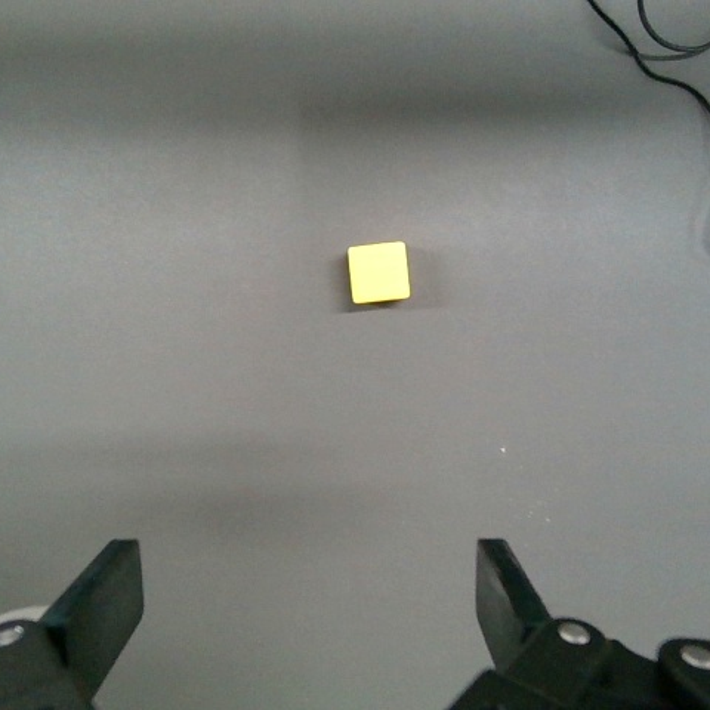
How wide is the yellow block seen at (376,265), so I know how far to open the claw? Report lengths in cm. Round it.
5 centimeters
